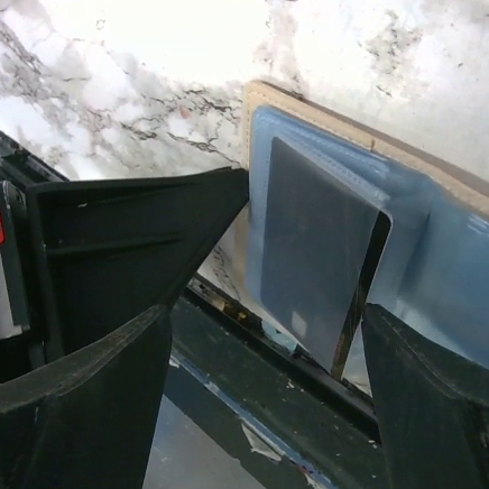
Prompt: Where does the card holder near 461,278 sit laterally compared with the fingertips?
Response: Right: 6 centimetres

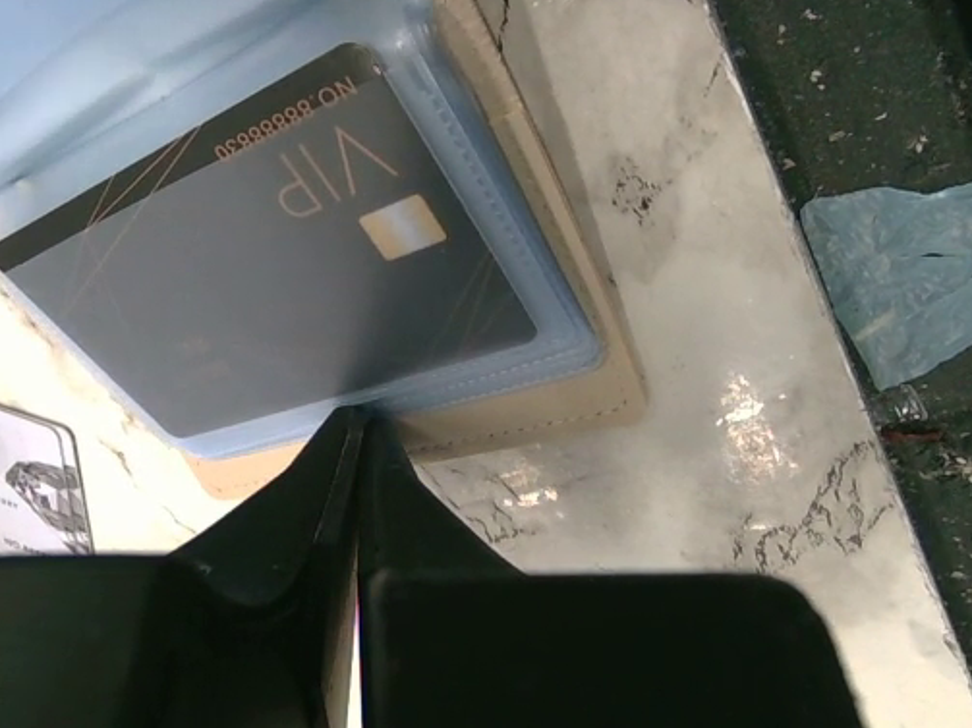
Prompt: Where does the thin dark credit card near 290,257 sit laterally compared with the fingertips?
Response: Left: 1 centimetre

